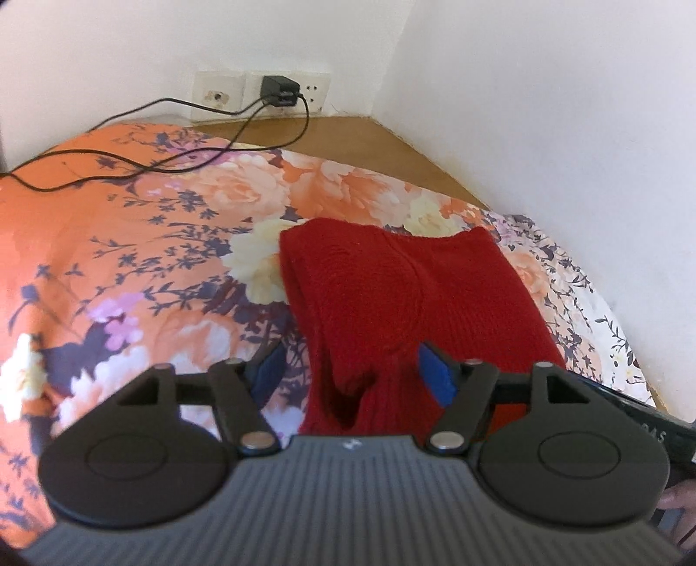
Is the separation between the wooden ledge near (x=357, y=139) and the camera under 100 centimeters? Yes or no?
Yes.
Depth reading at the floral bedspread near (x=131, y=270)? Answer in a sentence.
It's 24.0 centimeters away.
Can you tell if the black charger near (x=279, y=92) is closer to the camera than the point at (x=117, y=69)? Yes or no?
No.
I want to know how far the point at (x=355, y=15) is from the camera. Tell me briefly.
Around 46.3 centimeters.
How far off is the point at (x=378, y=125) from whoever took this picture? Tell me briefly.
Roughly 67.8 centimeters.
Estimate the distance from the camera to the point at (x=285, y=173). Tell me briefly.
Depth: 40.4 centimeters.
